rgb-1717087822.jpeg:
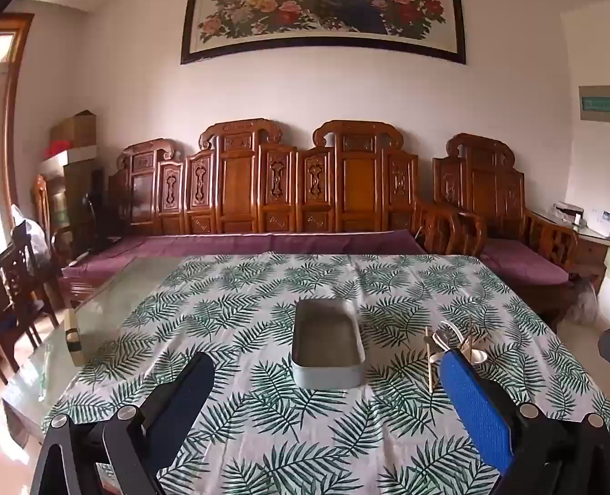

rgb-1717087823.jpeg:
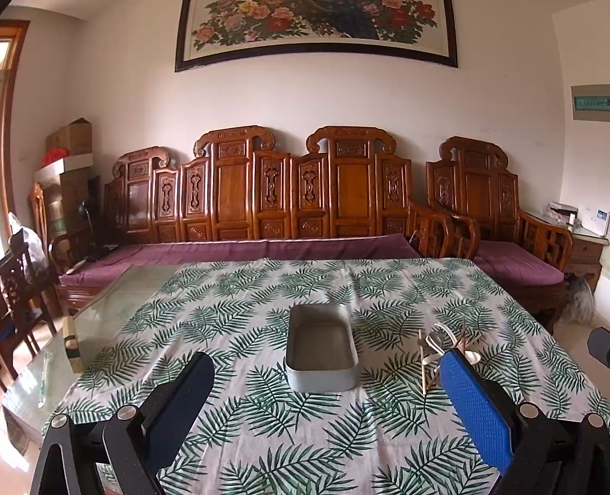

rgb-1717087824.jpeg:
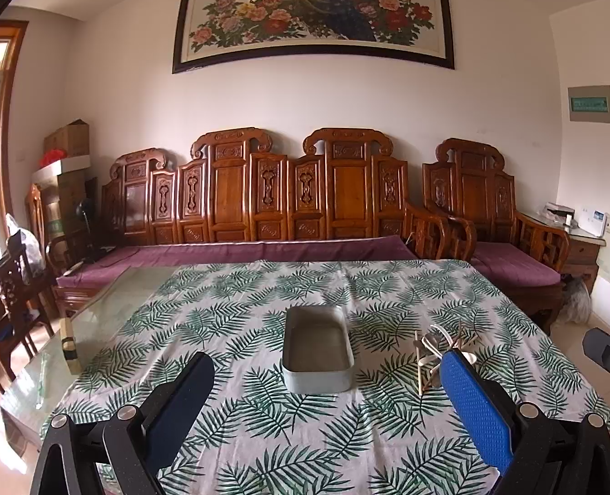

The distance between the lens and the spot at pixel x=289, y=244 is 149.8 cm.
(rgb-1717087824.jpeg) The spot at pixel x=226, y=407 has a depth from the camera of 39.3 cm.
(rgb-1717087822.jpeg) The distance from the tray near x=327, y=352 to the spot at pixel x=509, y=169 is 172.3 cm.
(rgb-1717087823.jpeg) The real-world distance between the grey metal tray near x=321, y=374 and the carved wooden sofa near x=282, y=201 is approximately 127.7 cm.
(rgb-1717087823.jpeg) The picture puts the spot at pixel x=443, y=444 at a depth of 29.1 cm.
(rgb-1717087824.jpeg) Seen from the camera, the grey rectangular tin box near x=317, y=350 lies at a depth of 53.0 cm.
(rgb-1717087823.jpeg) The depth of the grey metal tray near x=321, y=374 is 40.5 cm.
